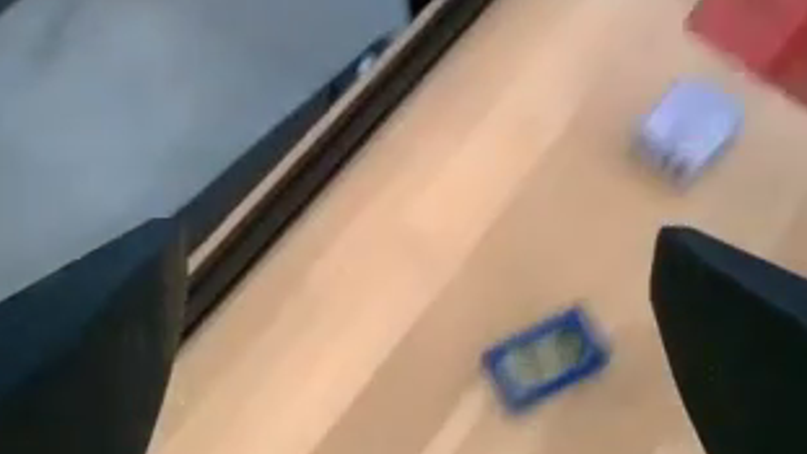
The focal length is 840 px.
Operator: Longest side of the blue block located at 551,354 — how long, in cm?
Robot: 6.1cm
